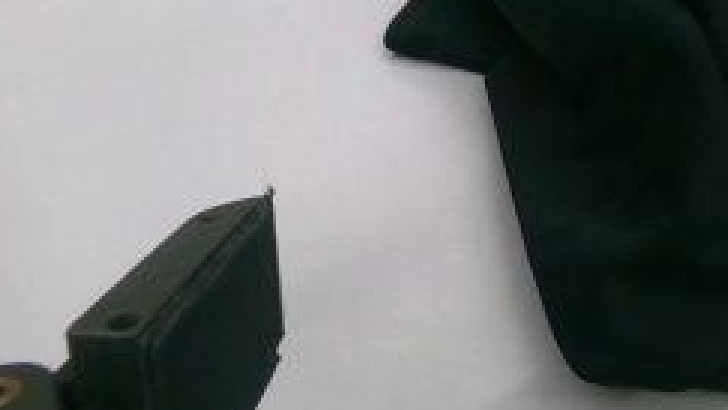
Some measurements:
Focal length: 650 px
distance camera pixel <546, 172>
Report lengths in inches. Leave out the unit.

7.4

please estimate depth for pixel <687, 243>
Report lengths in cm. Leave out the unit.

15.1

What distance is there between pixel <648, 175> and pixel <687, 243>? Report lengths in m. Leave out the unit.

0.027

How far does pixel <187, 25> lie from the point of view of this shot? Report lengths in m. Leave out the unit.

0.276

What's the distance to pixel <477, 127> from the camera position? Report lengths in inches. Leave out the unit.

8.5

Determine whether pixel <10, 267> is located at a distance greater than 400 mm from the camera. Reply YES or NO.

NO

